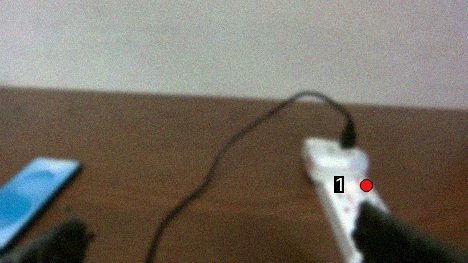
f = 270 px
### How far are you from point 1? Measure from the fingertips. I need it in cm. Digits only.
30.3

